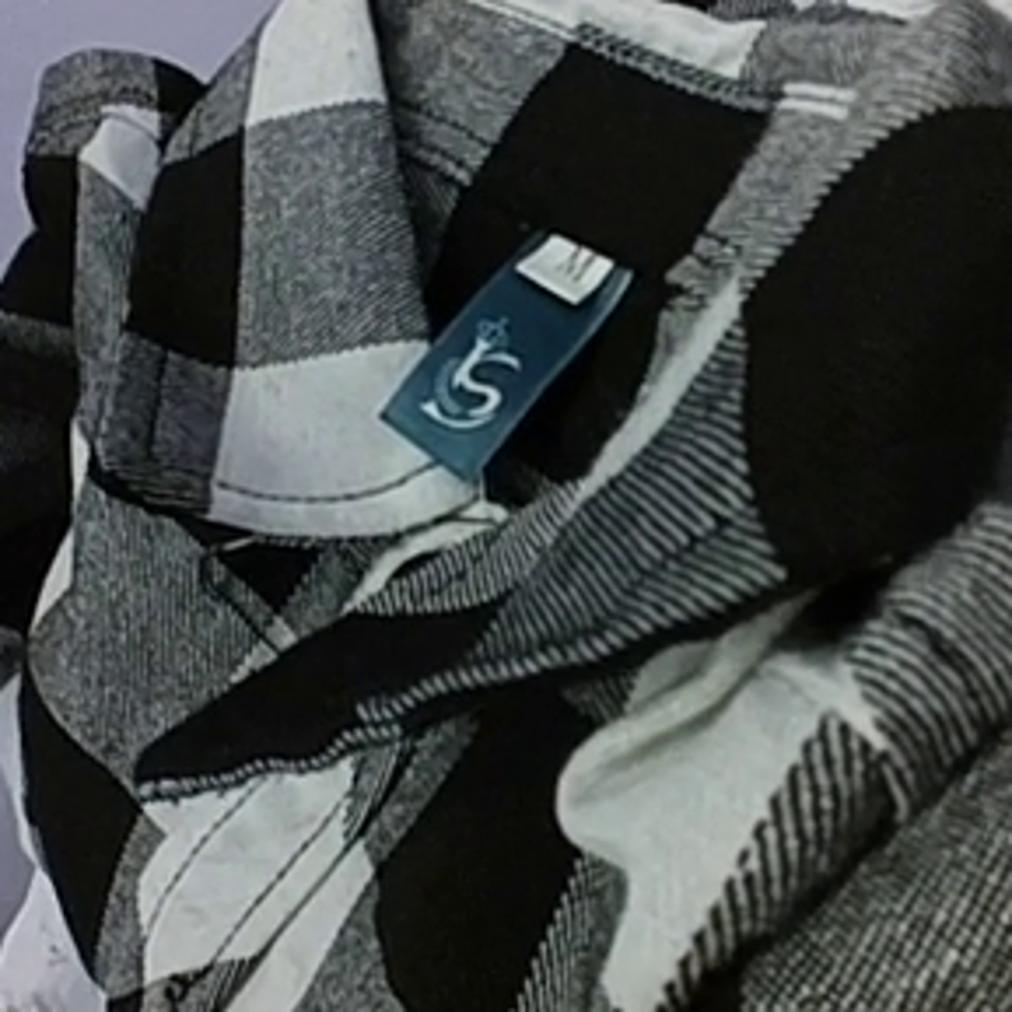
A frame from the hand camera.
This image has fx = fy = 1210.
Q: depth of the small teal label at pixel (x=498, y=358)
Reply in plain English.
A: The small teal label at pixel (x=498, y=358) has a depth from the camera of 15.5 cm.
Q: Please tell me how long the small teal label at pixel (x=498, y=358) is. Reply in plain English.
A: In real life, the small teal label at pixel (x=498, y=358) is about 3.4 cm long.
